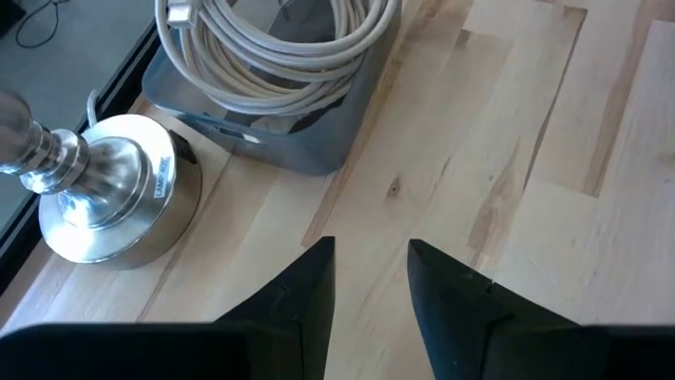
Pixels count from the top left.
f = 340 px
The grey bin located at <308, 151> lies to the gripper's left.
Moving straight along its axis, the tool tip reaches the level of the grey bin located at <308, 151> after 0.13 meters.
